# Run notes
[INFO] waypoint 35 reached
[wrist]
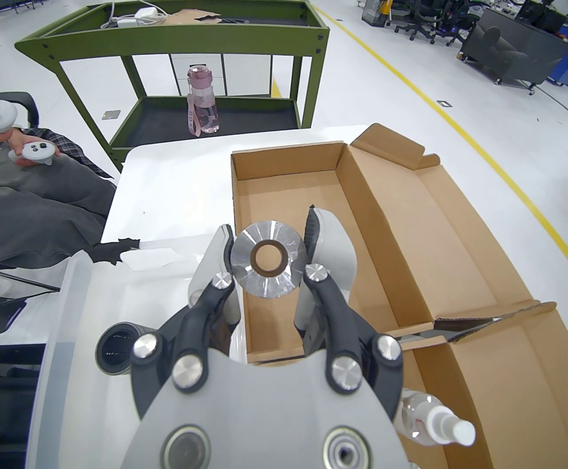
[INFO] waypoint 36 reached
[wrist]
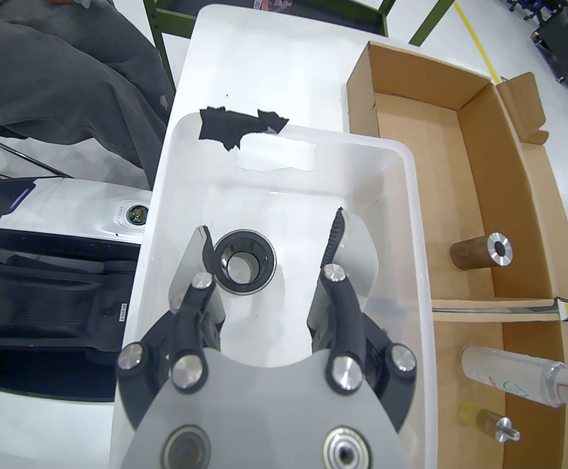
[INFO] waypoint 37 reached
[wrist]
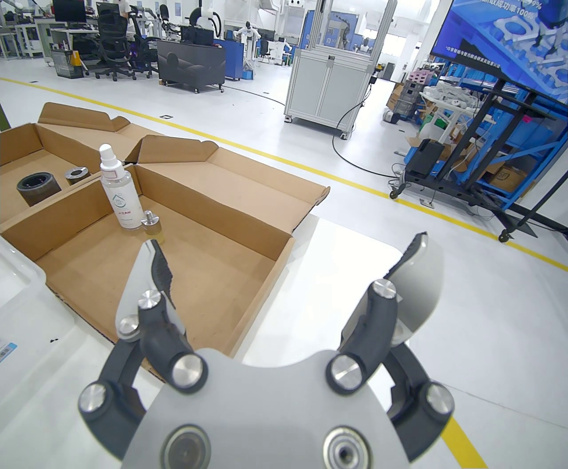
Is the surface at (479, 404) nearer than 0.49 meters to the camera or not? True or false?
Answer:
false
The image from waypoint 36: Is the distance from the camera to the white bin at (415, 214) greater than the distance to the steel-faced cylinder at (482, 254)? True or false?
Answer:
false
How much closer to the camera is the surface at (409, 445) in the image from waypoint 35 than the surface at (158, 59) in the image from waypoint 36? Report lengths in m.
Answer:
0.24 meters
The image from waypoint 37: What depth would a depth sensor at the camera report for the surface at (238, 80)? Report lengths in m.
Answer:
4.65 meters
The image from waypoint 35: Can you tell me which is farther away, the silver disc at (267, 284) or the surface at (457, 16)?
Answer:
the surface at (457, 16)
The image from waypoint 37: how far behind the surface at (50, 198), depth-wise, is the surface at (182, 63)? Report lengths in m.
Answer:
2.77 meters
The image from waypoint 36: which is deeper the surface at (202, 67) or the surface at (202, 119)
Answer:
the surface at (202, 67)
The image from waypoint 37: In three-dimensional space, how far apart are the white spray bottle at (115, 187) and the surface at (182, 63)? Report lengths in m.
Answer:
3.81 meters
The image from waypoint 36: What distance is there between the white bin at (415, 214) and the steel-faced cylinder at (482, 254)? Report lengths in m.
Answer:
0.14 meters
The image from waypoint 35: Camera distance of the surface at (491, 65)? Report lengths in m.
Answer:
2.23 meters
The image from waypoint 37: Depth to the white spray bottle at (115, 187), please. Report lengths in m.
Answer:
0.30 meters
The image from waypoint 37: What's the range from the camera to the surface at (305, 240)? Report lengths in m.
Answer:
0.41 meters
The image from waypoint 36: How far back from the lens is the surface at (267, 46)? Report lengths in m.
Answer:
0.32 meters
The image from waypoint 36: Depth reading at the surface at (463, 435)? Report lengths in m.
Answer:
0.21 meters
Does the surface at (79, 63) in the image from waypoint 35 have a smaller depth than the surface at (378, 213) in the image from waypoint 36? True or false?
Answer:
false
